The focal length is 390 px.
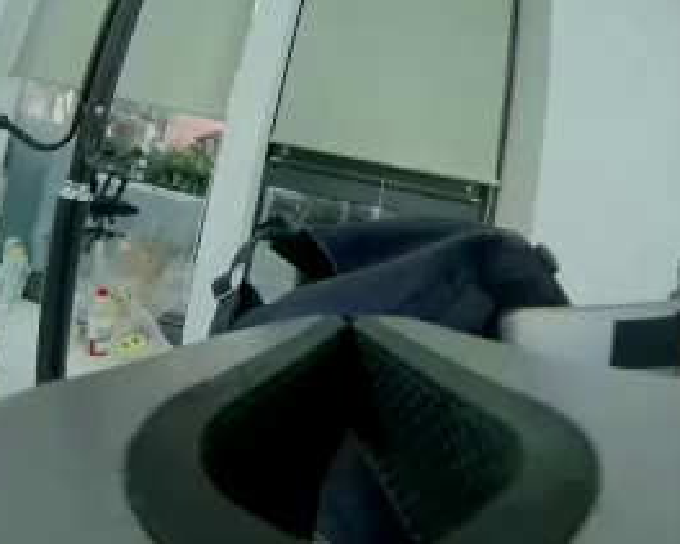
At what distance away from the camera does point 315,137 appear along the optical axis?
1121 millimetres

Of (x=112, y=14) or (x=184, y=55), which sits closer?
(x=112, y=14)

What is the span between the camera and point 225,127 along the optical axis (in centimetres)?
90.2

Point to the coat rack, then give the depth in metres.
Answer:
(124, 16), 0.438 metres

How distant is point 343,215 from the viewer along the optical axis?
4.122 feet

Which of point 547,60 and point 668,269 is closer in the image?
point 547,60

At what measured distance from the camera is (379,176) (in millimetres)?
1229

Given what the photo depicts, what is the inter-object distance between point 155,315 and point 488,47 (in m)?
1.46

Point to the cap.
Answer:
(400, 264)

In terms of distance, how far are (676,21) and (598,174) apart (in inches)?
29.63

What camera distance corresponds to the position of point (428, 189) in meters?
1.26

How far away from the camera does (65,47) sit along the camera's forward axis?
0.93 metres

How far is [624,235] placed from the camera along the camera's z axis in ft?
3.61

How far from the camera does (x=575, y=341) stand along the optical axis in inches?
6.08

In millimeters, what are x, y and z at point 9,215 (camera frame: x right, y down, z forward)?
(-1373, -125, 1360)

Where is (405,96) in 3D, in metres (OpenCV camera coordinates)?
(0.210, -0.534, 1.113)

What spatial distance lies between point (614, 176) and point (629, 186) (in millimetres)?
78

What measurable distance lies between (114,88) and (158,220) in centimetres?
86.8

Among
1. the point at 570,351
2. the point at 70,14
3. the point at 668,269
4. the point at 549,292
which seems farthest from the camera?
the point at 668,269
